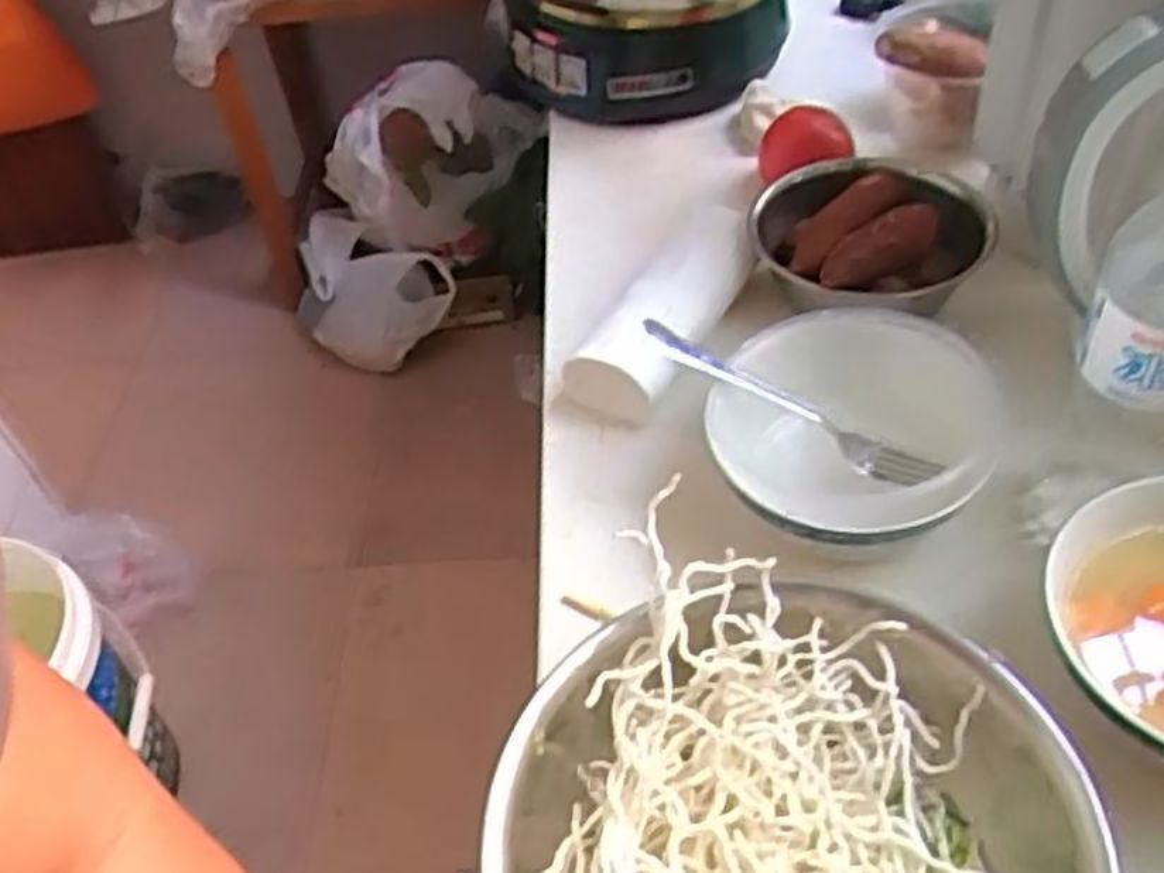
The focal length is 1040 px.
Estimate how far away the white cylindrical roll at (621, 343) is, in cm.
68.7
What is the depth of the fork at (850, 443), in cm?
56.7
